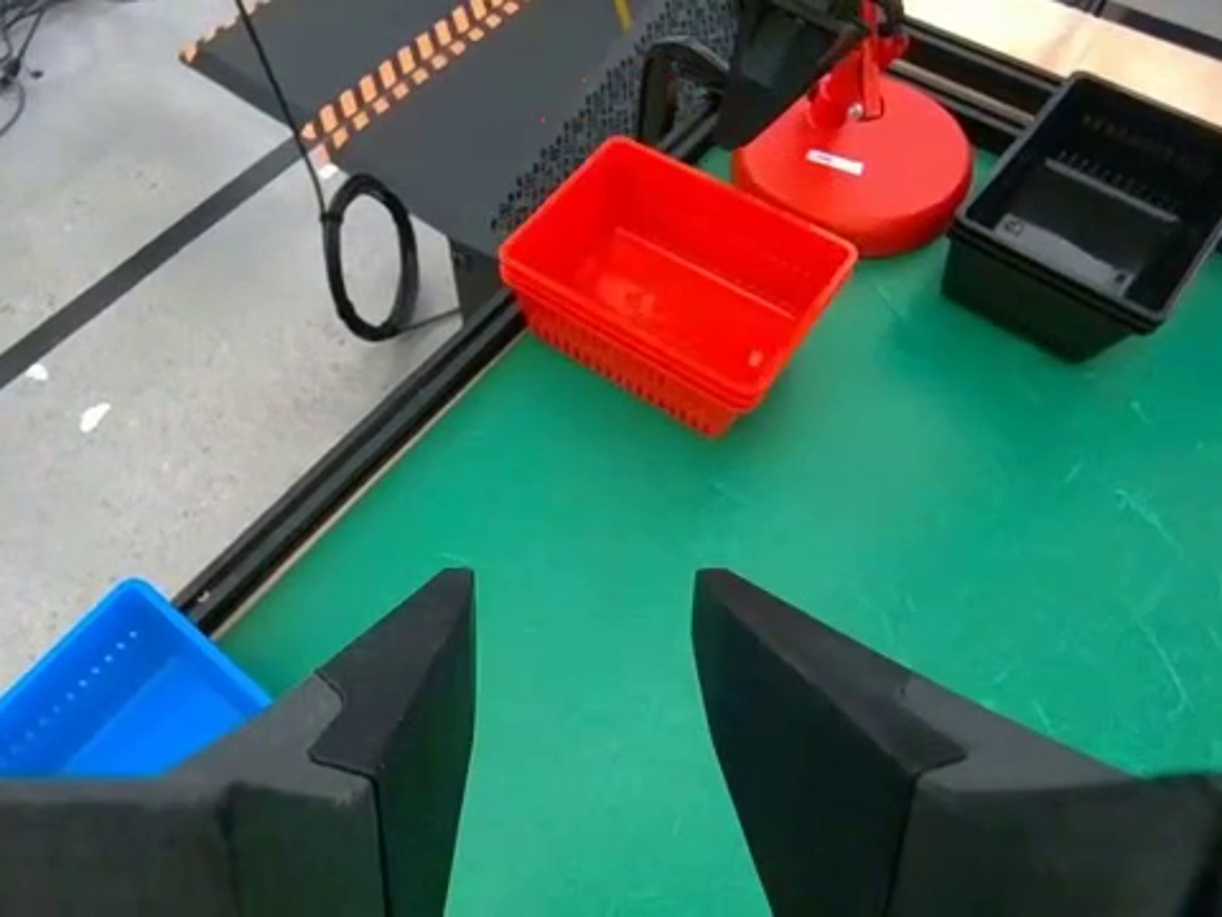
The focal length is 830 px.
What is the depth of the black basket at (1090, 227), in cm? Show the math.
Actual span ≈ 15.4 cm
Edge pixels: (1022, 331), (1165, 108)
Span in the image = √((1165 − 1022)² + (331 − 108)²) = 265 px
Depth = focal length × actual span / span in the image = 830 × 15.4 / 265 = 48.2 cm
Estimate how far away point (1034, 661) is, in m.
0.384
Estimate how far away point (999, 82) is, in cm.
55.3
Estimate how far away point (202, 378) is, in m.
1.506
